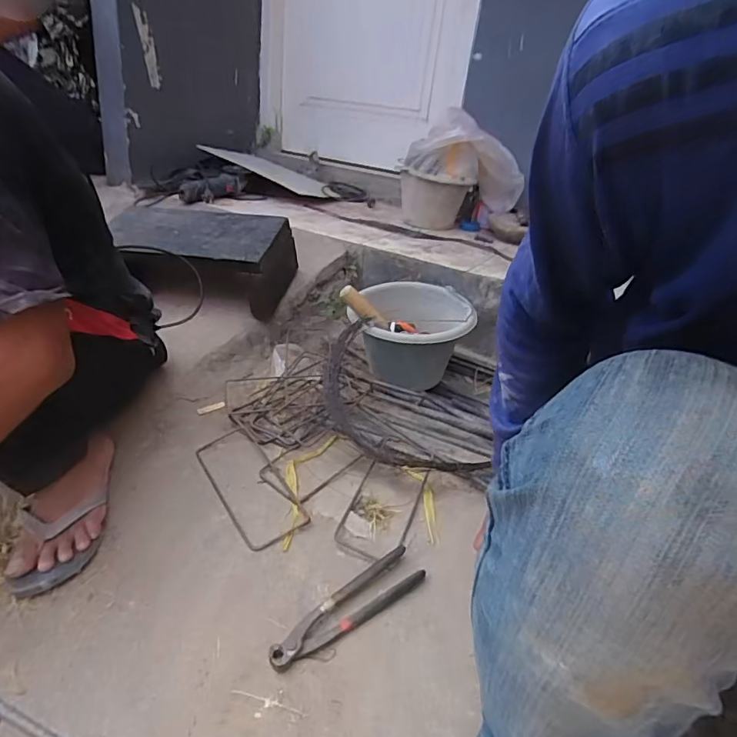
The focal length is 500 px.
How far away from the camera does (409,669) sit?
0.595 m

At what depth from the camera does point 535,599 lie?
0.203 meters

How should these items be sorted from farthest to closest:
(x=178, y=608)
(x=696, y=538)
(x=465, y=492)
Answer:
(x=465, y=492) > (x=178, y=608) > (x=696, y=538)

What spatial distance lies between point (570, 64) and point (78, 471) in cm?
78.8

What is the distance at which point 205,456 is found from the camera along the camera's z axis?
834mm

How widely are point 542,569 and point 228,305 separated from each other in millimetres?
1015

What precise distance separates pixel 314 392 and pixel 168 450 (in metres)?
0.291

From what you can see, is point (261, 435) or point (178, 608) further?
point (261, 435)

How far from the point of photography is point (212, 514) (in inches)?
29.49

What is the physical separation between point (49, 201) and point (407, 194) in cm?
100.9

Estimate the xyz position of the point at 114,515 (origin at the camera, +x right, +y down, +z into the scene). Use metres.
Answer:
(-0.373, 0.215, 0.741)

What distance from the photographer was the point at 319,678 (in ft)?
1.888

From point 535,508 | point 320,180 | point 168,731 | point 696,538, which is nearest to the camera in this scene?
point 696,538

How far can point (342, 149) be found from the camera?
1.789 metres

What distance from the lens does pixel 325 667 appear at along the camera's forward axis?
1.922 feet

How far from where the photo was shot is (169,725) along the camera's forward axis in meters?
0.524

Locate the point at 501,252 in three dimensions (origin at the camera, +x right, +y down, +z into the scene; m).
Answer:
(0.346, -0.302, 1.316)

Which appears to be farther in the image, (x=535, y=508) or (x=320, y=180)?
(x=320, y=180)

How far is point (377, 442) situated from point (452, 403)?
0.212 meters

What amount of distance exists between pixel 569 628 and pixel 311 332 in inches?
40.22

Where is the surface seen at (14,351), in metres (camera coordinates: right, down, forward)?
(-0.353, -0.016, 0.503)

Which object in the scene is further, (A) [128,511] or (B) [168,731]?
(A) [128,511]

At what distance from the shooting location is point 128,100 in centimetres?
149.3
